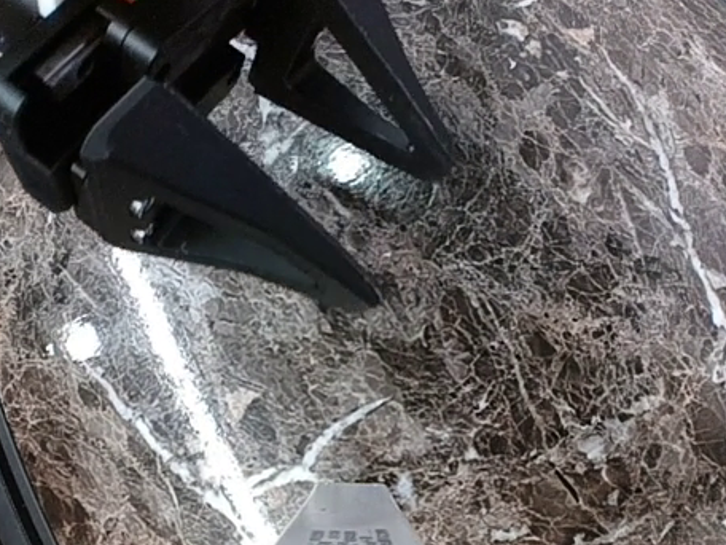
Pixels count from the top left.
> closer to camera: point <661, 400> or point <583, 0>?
point <661, 400>
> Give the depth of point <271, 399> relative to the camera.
~22.5 centimeters
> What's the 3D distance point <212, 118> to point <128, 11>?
~16.4 centimeters
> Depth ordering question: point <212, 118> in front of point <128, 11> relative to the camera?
no
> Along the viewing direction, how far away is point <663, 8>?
~24.9 centimeters
